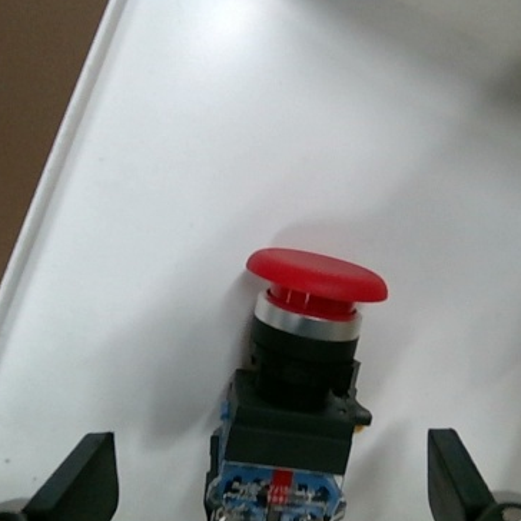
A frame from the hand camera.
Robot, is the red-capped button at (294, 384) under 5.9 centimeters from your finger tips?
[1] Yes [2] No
1
